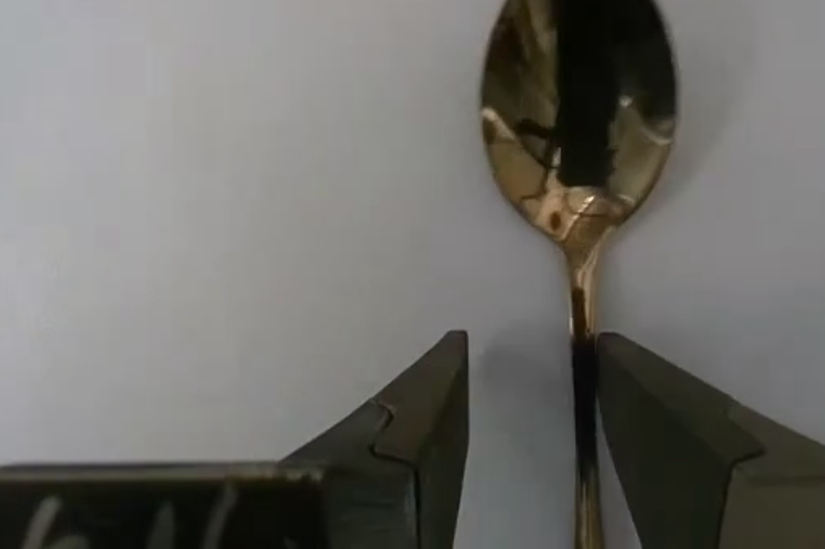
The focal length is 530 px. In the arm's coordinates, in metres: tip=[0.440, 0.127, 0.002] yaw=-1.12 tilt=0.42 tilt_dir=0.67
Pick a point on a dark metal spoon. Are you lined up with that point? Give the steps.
Dark metal spoon: pixel (581, 159)
Going straight down, the gripper lands at: (536, 352)
Gap right in the picture ≈ 0.009 m
Gap up in the picture ≈ 0.038 m
Picture right, in the arm's axes = (cos(yaw), sin(yaw)) = (cos(-1.12), sin(-1.12)) = (0.436, -0.900)
Picture up, in the arm's axes = (-sin(yaw), cos(yaw)) = (0.900, 0.436)
Move = gap right × picture right + gap up × picture up = 0.009 × (0.436, -0.900) + 0.038 × (0.900, 0.436) = (0.038, 0.008) m
Goal = tip + move = (0.440, 0.127) + (0.038, 0.008) = (0.478, 0.135) m
Distance to move = √(0.038² + 0.008²) = 0.039 m
Lined up (within 0.02 m)? 0.039 ≥ 0.02, so no
